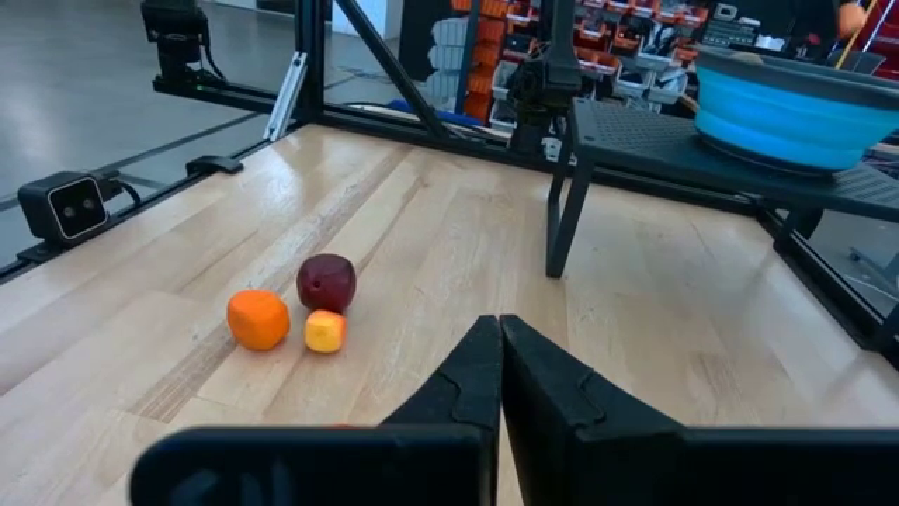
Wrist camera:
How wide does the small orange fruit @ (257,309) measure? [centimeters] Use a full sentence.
To fit around the small orange fruit @ (257,309), the fingers should spread 3.9 centimeters.
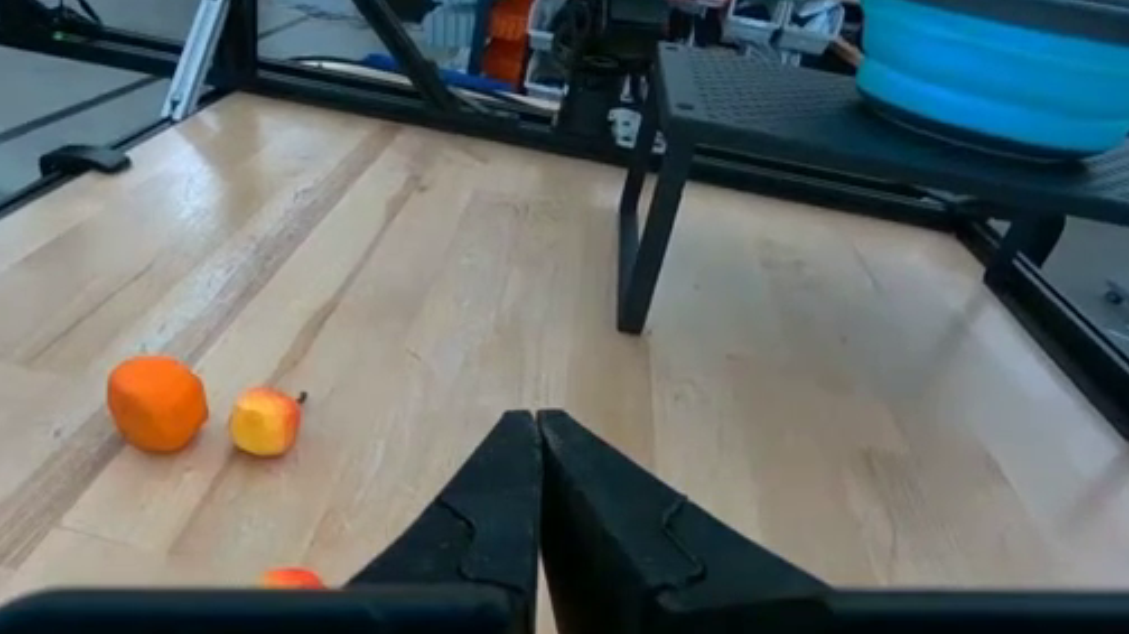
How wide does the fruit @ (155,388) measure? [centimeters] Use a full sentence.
To fit around the fruit @ (155,388), the fingers should spread 4.0 centimeters.
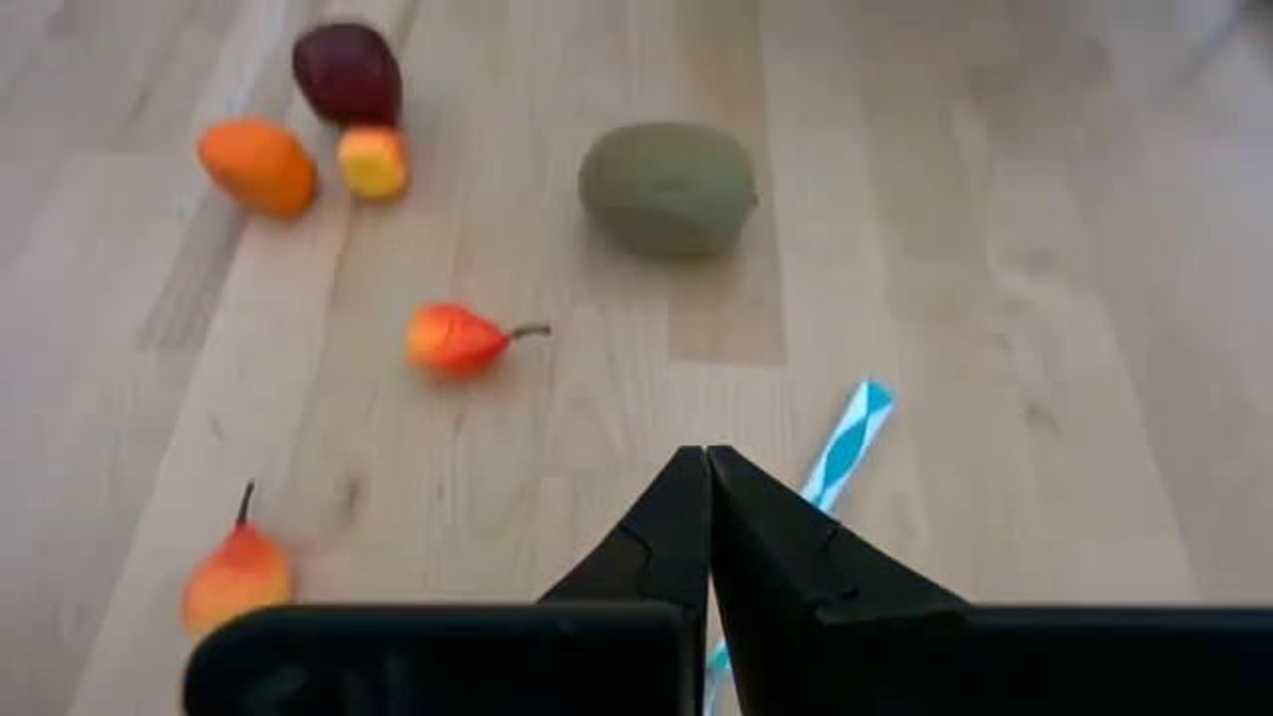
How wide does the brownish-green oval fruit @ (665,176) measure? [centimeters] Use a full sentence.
To fit around the brownish-green oval fruit @ (665,176), the fingers should spread 7.1 centimeters.
